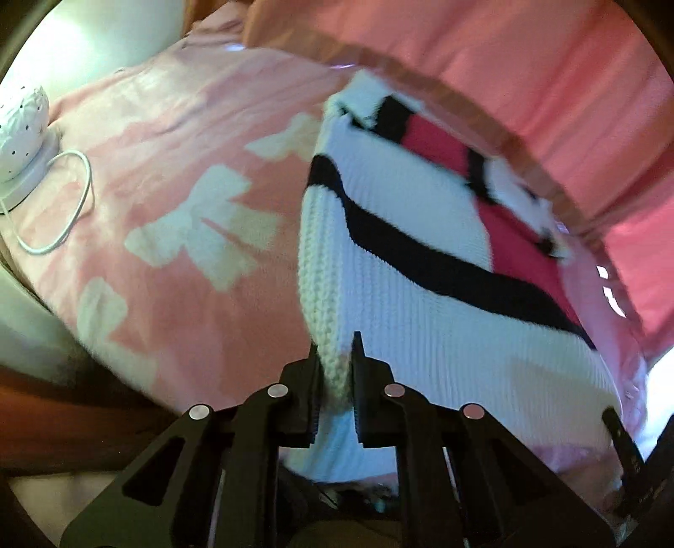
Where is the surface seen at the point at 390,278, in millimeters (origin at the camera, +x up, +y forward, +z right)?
(0, 180, 39)

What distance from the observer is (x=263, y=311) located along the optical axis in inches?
6.76

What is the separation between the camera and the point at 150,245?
0.163 m

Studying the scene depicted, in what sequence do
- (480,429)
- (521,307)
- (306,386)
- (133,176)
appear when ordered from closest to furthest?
(480,429) < (306,386) < (133,176) < (521,307)

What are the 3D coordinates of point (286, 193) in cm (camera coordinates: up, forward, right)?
(7.8, 22.4, -4.4)

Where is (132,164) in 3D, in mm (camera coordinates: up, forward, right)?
(116, 184, -207)

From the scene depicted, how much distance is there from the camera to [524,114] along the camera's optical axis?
0.358m

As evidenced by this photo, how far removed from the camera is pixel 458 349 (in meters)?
0.180

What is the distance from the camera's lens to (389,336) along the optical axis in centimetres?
15.9

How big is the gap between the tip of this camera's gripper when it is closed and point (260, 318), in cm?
6.3

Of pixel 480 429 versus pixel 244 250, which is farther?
pixel 244 250

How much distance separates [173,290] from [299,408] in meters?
0.135

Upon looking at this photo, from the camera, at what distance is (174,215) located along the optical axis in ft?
0.593

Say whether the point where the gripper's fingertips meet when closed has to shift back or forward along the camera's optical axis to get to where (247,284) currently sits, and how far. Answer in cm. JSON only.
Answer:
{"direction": "forward", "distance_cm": 4.7}

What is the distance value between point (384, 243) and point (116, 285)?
206mm

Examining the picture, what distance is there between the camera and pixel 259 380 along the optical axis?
149 mm

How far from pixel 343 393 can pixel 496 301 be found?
0.194 metres

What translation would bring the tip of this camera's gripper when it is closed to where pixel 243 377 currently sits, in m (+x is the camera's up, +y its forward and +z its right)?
(-0.027, 0.016, -0.057)

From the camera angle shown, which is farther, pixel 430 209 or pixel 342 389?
pixel 430 209

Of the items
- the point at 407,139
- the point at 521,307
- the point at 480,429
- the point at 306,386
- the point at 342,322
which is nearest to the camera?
the point at 480,429

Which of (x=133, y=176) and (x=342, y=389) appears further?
(x=133, y=176)

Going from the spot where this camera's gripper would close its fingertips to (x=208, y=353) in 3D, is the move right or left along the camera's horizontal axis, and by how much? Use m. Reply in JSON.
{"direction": "left", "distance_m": 0.081}

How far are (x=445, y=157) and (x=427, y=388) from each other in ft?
0.908

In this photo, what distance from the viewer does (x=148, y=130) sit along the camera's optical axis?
200mm

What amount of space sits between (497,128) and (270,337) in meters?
0.613

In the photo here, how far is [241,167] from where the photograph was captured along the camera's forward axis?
0.739ft

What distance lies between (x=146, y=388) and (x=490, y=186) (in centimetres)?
43.0
